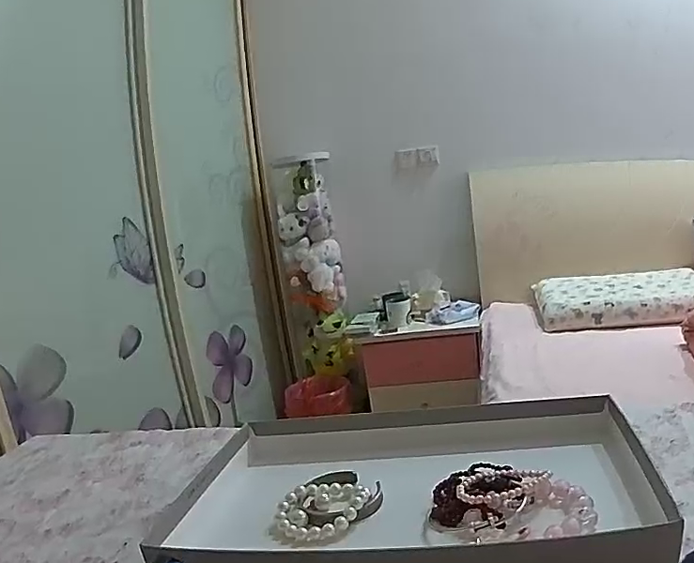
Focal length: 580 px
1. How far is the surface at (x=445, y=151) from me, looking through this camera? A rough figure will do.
Roughly 236 centimetres
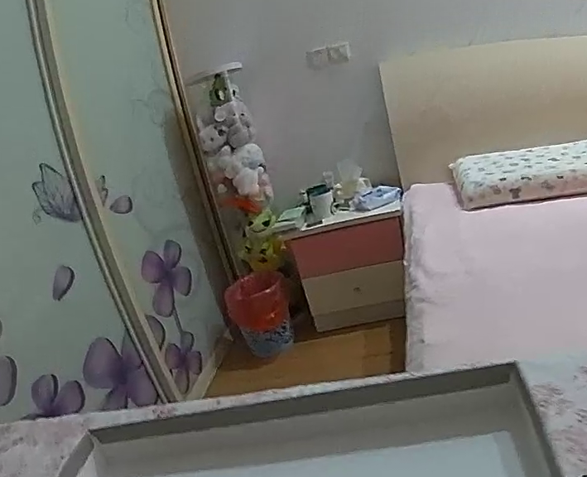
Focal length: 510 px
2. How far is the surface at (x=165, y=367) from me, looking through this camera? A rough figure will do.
Roughly 174 centimetres
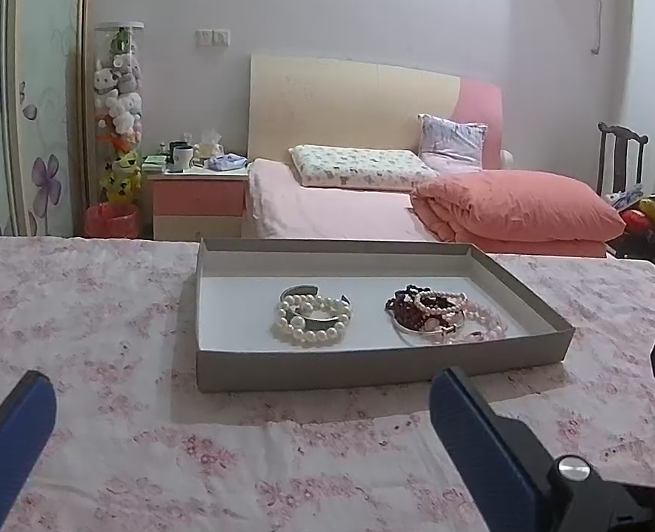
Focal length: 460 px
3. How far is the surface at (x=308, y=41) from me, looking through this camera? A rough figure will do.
Roughly 219 centimetres
